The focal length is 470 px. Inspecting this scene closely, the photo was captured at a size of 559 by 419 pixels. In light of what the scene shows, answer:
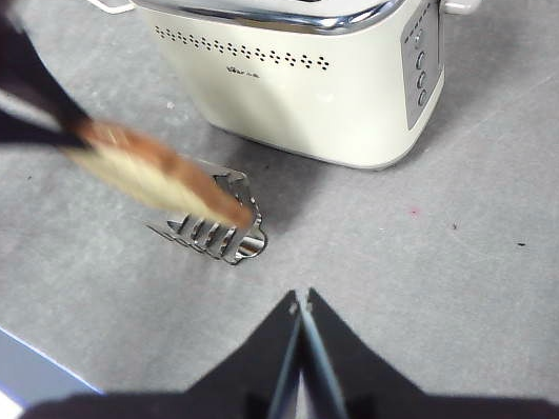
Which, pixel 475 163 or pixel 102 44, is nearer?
pixel 475 163

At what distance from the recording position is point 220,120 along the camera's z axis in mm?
507

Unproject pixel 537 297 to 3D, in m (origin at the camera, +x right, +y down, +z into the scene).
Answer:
(0.200, 0.068, 0.361)

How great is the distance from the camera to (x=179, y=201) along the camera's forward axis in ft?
1.14

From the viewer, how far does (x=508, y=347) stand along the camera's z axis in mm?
349

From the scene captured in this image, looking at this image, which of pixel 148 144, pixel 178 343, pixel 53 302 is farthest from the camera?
pixel 53 302

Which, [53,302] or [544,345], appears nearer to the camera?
[544,345]

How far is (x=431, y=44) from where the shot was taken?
1.250ft

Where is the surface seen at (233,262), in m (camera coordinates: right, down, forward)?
(-0.044, 0.051, 0.454)

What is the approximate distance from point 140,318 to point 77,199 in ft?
0.61

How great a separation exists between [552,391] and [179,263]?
1.096 ft

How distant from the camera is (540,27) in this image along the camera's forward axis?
19.42 inches

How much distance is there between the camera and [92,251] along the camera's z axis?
514 mm

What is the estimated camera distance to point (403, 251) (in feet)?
1.35

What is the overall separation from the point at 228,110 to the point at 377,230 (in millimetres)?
187

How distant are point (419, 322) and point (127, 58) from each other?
533 millimetres

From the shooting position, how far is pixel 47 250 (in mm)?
532

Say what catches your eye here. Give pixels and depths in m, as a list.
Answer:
- rack (215, 235): 0.475 m
- blurred bread (157, 175): 0.328 m
- toaster (303, 53): 0.341 m
